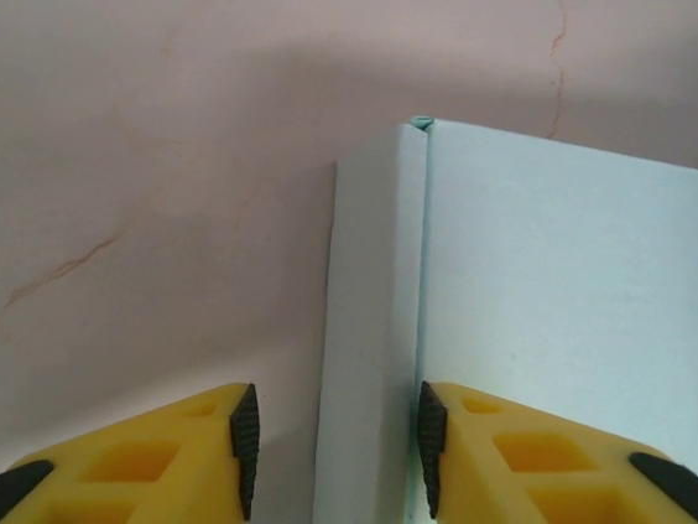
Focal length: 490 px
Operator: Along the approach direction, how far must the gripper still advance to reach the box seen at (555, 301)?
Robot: Around 1.9 cm.
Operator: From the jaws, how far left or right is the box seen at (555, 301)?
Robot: 4.7 cm right.
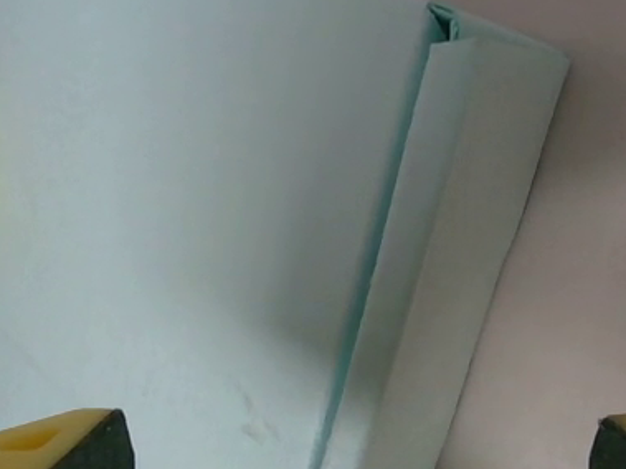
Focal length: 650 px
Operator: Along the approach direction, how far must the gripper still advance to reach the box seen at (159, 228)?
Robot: Around 3.9 cm.
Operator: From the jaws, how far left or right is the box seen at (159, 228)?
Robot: 3.8 cm left.
